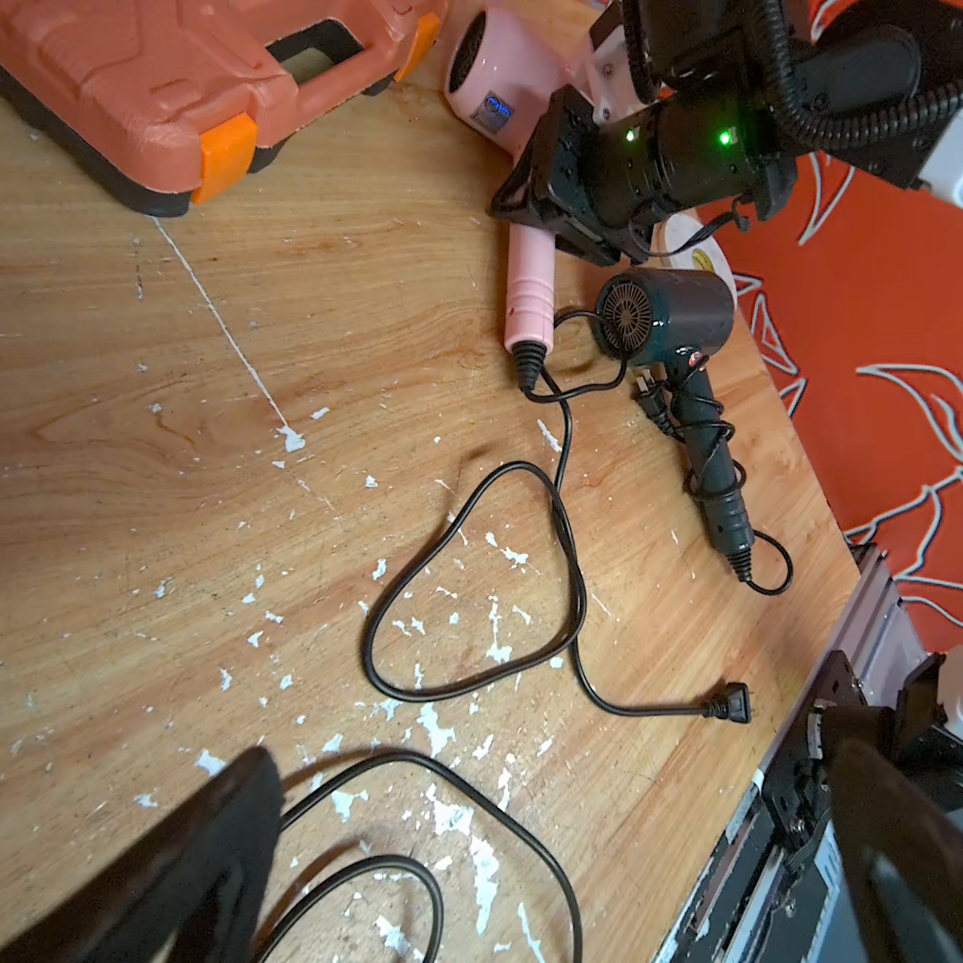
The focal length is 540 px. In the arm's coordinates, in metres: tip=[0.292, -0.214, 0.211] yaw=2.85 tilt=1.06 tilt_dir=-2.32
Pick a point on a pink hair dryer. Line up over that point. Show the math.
Pink hair dryer: at (505, 71)
Where the gripper would land: (274, 749)
Gap right in the image ~ 0.055 m
Gap up in the image ~ 0.404 m
Image right, in the arm's axes = (cos(yaw), sin(yaw)) = (cos(2.85), sin(2.85)) = (-0.958, 0.287)
Image up, in the arm's axes = (-sin(yaw), cos(yaw)) = (-0.287, -0.958)
Move = gap right * image right + gap up * image up = 0.055 * (-0.958, 0.287) + 0.404 * (-0.287, -0.958) = (-0.169, -0.371) m
Target = tip + move = (0.292, -0.214) + (-0.169, -0.371) = (0.123, -0.585) m
Length of the move = sqrt((-0.169)**2 + (-0.371)**2) = 0.408 m
Lined up before moving (within 0.02 m)? 0.408 >= 0.02, so no
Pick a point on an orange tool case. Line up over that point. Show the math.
Orange tool case: at (163, 88)
Where the gripper would land: (274, 749)
Gap right in the image ~ -0.106 m
Gap up in the image ~ 0.234 m
Image right, in the arm's axes = (cos(yaw), sin(yaw)) = (cos(2.85), sin(2.85)) = (-0.958, 0.287)
Image up, in the arm's axes = (-sin(yaw), cos(yaw)) = (-0.287, -0.958)
Move = gap right * image right + gap up * image up = -0.106 * (-0.958, 0.287) + 0.234 * (-0.287, -0.958) = (0.034, -0.255) m
Target = tip + move = (0.292, -0.214) + (0.034, -0.255) = (0.326, -0.469) m
Length of the move = sqrt(0.034**2 + (-0.255)**2) = 0.257 m
Lined up before moving (within 0.02 m)? 0.257 >= 0.02, so no
